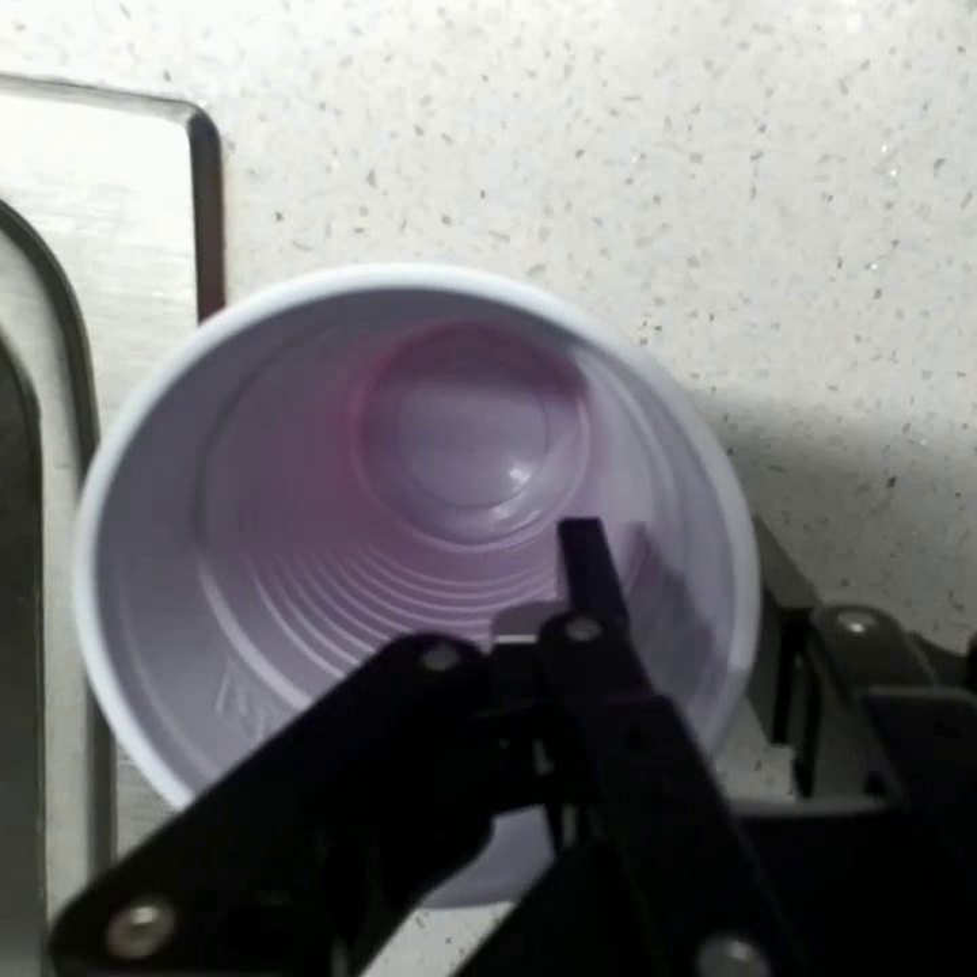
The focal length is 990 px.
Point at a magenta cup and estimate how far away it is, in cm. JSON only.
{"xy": [402, 411], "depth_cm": 24.0}
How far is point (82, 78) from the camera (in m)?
0.232
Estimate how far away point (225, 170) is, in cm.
23.6
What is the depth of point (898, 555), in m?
0.251
